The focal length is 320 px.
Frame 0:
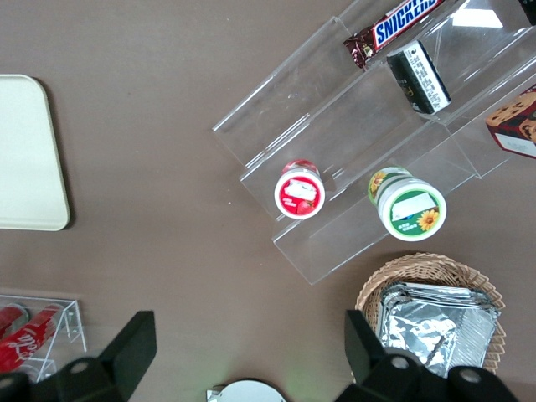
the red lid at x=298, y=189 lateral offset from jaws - right: 0.037 meters
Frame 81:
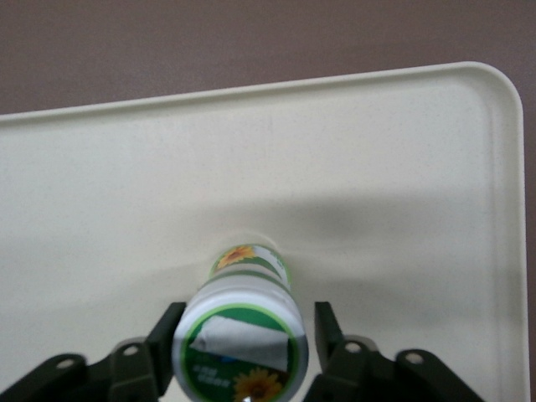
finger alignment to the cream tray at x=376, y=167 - right: 0.075 meters; up: 0.068 meters
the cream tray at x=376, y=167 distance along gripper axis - 0.057 meters
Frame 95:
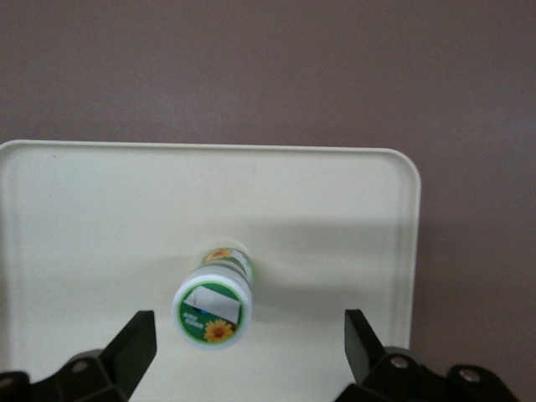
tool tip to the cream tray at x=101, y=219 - 0.205 meters
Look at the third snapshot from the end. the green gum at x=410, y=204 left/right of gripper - right
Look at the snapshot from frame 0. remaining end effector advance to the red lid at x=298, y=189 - 0.202 meters
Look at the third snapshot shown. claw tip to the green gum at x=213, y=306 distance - 0.072 meters
